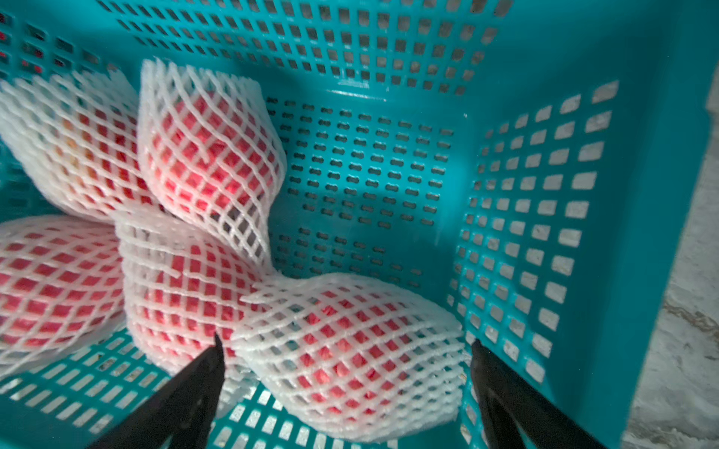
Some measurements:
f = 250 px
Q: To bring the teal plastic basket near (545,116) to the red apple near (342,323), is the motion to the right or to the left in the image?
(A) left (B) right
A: A
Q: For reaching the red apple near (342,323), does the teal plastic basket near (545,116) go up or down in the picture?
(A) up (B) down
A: B
